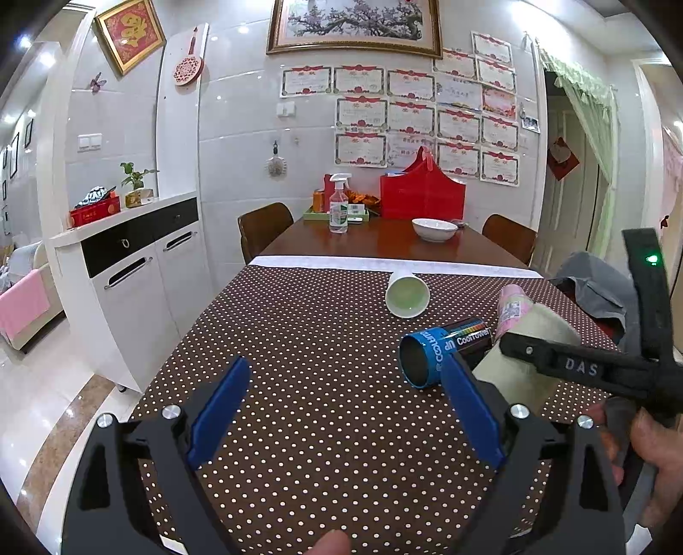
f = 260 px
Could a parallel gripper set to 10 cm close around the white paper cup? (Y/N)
Y
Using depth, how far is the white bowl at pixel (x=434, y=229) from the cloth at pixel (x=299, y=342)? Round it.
65 cm
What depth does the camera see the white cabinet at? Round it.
86 cm
